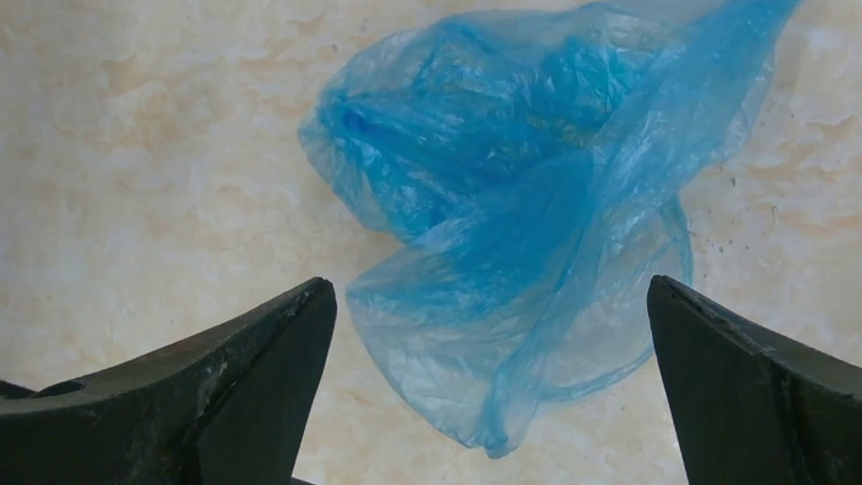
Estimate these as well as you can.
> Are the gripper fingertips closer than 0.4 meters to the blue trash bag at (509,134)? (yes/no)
Yes.
